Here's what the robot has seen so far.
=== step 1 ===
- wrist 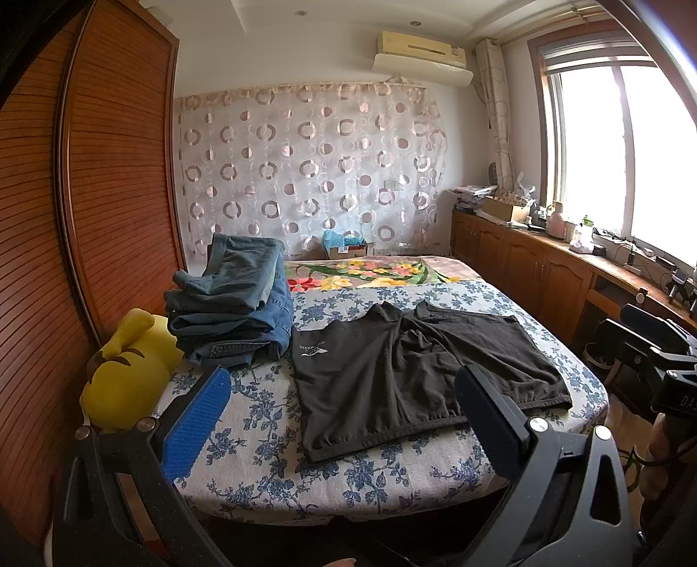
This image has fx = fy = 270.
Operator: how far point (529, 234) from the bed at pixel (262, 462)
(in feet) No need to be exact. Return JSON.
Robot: {"result_ft": 6}
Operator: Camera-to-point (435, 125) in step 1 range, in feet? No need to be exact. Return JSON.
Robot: {"result_ft": 6}
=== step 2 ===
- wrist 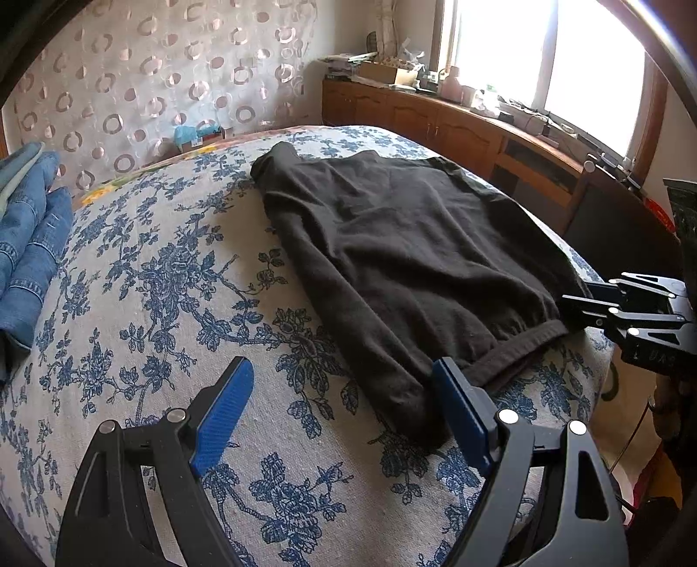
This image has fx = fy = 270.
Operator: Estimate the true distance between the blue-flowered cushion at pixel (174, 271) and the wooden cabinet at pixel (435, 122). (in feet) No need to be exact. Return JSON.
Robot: {"result_ft": 5}
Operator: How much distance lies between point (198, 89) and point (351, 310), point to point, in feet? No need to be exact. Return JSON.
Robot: {"result_ft": 7}
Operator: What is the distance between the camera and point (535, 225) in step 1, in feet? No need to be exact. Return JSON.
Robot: {"result_ft": 5}
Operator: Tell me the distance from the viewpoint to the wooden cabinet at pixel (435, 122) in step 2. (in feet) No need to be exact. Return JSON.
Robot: {"result_ft": 4}
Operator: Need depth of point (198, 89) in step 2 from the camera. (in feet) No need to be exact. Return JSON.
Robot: {"result_ft": 4}
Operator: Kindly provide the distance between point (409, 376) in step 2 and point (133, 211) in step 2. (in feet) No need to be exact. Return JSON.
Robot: {"result_ft": 1}
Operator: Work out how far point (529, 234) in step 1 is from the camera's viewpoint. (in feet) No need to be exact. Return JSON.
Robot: {"result_ft": 5}
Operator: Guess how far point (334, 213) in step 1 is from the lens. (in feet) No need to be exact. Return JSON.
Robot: {"result_ft": 7}
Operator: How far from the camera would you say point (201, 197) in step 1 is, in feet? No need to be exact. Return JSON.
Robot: {"result_ft": 6}
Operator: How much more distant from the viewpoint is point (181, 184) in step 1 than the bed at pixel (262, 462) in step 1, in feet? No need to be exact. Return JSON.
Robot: {"result_ft": 5}
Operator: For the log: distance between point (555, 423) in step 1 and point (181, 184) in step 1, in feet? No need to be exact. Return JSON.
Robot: {"result_ft": 8}
